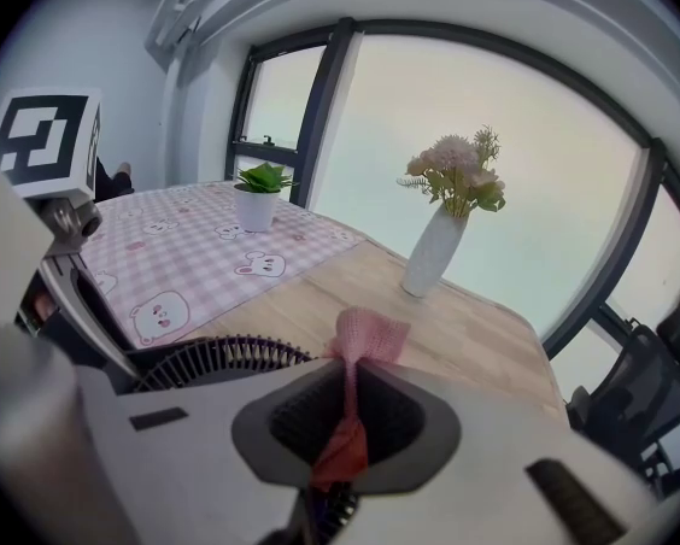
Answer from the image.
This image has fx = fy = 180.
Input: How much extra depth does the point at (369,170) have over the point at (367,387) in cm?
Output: That's about 80.7cm.
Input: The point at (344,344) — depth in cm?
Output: The point at (344,344) sits about 11.1cm away.
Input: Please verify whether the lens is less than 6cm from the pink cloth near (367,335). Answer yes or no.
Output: no
